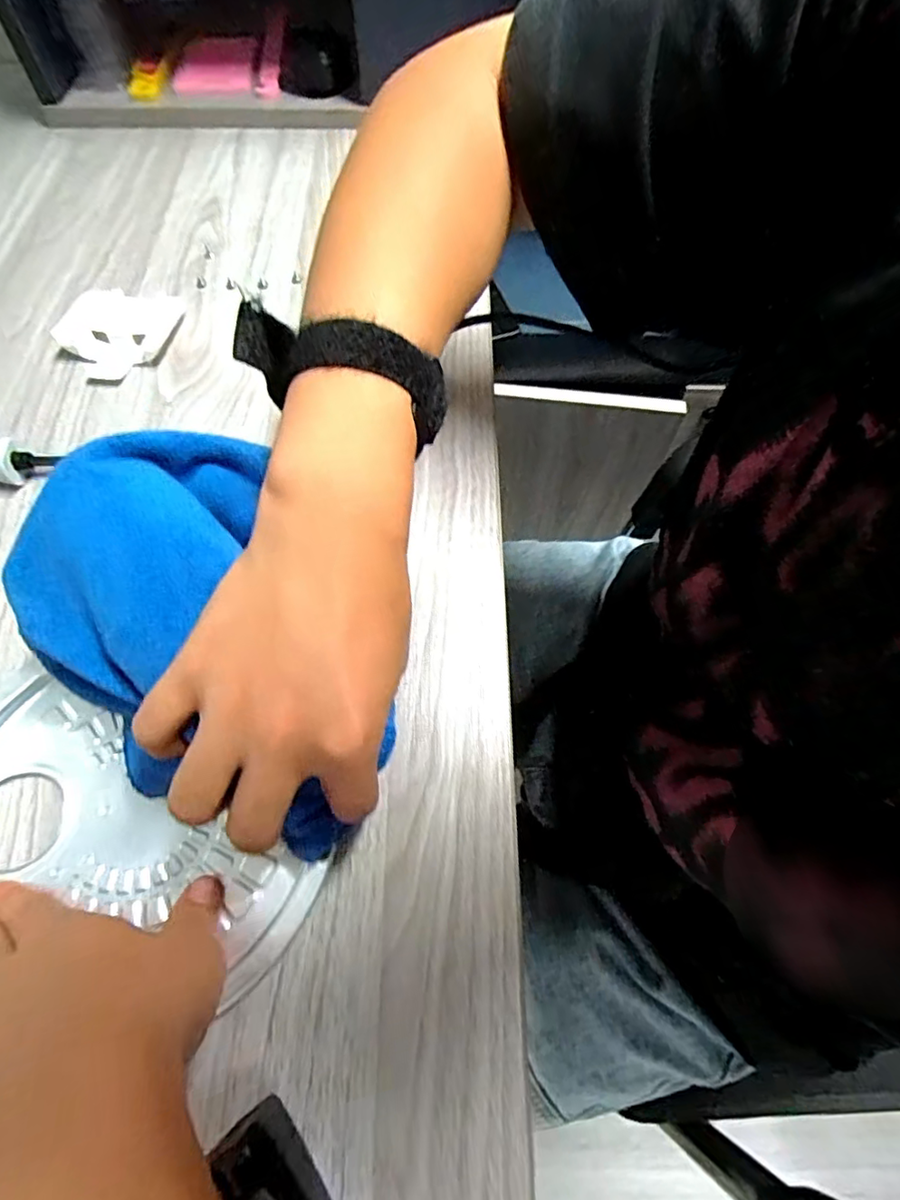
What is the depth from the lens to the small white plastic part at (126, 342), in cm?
40.3
